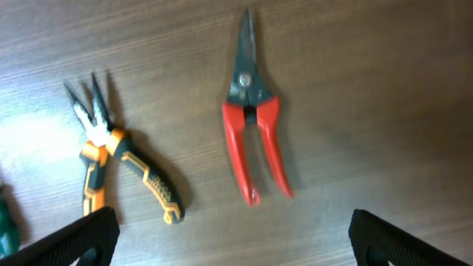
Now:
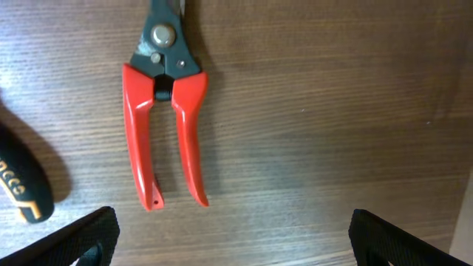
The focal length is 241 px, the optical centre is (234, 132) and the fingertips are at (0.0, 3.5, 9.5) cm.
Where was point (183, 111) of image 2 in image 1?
[266, 128]
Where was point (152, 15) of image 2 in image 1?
[236, 69]
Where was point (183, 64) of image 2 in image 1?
[261, 96]
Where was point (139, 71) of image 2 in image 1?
[233, 106]
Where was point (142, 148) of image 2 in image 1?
[242, 160]
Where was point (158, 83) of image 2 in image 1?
[246, 112]
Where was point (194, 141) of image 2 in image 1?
[277, 149]
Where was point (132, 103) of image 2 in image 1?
[232, 129]
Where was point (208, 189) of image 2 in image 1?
[293, 186]
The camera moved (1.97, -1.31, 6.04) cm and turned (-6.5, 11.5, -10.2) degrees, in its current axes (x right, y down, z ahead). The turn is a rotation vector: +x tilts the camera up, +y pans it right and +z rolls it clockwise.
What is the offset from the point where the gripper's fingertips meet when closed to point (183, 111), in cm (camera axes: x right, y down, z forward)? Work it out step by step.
In image 1: (266, 128)
Lens distortion: small
With the camera's turn undone = (266, 128) rotated by (6.5, -11.5, 10.2) degrees = (220, 102)
Shift in x = 220 − 183 = 37 px
Pixels from centre = 220 − 234 = -14 px
Depth = (focal length × move right − pixels from centre × move ahead) ÷ shift = (241 × 1.97 − (-14) × 6.04) ÷ 37 = (474.77 − (-84.56)) ÷ 37 = 559.33 ÷ 37 = 15.1 cm
Right of the camera = (x − centre x) × depth ÷ focal length = (183 − 234) × 15.1 ÷ 241 = -3.2 cm
Down from the camera = (y − centre y) × depth ÷ focal length = (111 − 132) × 15.1 ÷ 241 = -1.3 cm
Offset = (right, down, depth) − fingertips = (-3.2, -1.3, 15.1) − (0.0, 3.5, 9.5) = (-3.2, -4.8, 5.6) cm
If I closed now, would that point be between the fingertips? no
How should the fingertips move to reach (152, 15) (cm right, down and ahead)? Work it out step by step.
In image 1: (236, 69)
Lens distortion: small
With the camera's turn undone = (236, 69) rotated by (6.5, -11.5, 10.2) degrees = (201, 35)
Shift in x = 201 − 152 = 49 px
Pixels from centre = 201 − 234 = -33 px
Depth = (focal length × move right − pixels from centre × move ahead) ÷ shift = (241 × 1.97 − (-33) × 6.04) ÷ 49 = (474.77 − (-199.32)) ÷ 49 = 674.09 ÷ 49 = 13.8 cm
Right of the camera = (x − centre x) × depth ÷ focal length = (152 − 234) × 13.8 ÷ 241 = -4.7 cm
Down from the camera = (y − centre y) × depth ÷ focal length = (15 − 132) × 13.8 ÷ 241 = -6.7 cm
Offset = (right, down, depth) − fingertips = (-4.7, -6.7, 13.8) − (0.0, 3.5, 9.5) = (-4.7, -10.2, 4.3) cm
If I closed now, would that point be between the fingertips? no
